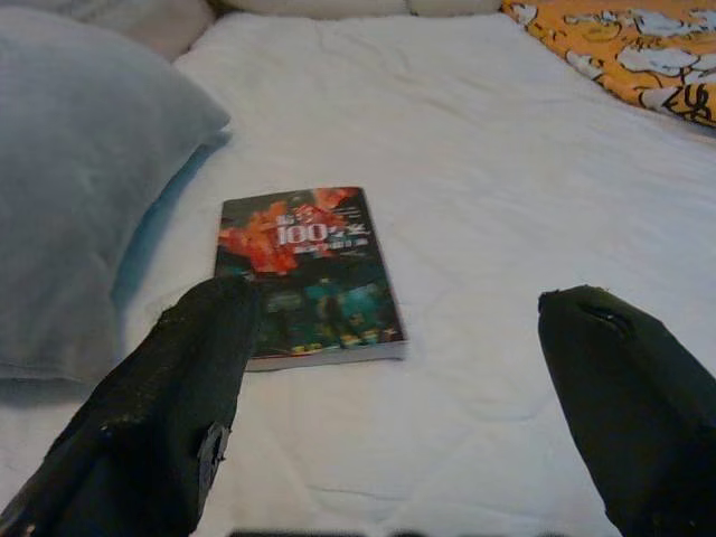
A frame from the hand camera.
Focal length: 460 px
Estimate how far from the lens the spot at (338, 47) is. Around 0.854 m.
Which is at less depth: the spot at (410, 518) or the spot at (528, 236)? The spot at (410, 518).
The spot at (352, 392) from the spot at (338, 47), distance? Around 0.741 m.
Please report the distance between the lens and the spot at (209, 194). Around 0.462 m.
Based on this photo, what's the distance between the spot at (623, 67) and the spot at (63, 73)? Around 0.834 m.
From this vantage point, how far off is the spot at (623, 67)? Around 0.786 m.
